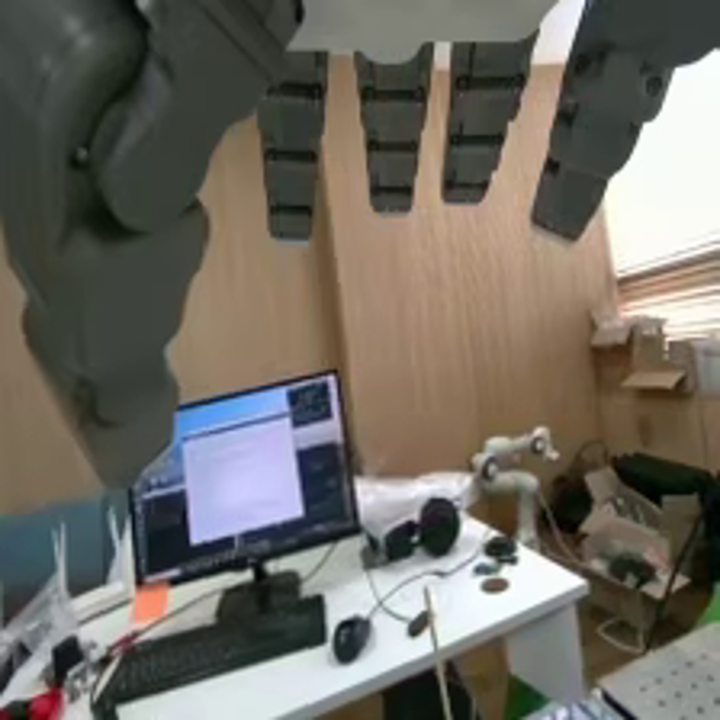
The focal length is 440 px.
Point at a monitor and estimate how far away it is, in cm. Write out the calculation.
Location: (242, 480)
Opposite edges: (130, 505), (349, 455)
Apparent size = √((349 − 130)² + (505 − 455)²) = 225 px
Physical size ≈ 53.6 cm
Distance = focal length × physical size ÷ apparent size = 440 × 53.6 ÷ 225 = 104.8 cm
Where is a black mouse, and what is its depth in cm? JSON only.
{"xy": [351, 634], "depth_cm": 81.9}
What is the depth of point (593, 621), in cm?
206.1
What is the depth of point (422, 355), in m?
2.794
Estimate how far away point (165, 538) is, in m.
1.049
